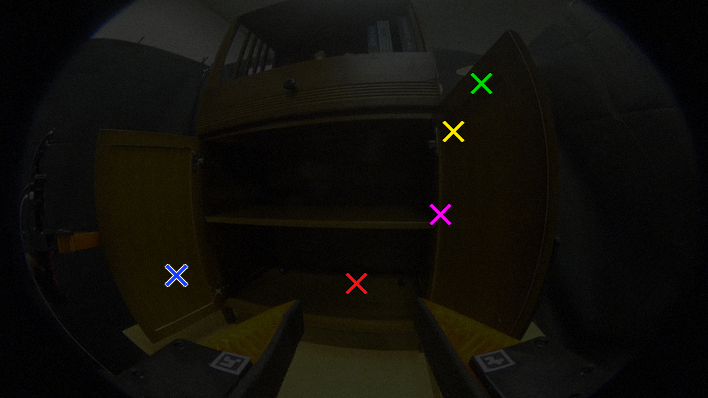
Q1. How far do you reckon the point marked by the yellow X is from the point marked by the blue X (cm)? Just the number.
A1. 62.8

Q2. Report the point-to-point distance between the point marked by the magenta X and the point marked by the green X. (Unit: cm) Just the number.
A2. 25.2

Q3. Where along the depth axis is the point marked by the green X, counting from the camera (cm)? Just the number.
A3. 16.4

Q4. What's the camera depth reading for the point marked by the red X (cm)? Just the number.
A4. 66.2

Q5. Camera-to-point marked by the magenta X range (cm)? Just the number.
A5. 36.3

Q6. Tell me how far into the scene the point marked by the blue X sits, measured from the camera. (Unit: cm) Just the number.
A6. 38.0

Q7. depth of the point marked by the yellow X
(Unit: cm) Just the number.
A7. 28.8

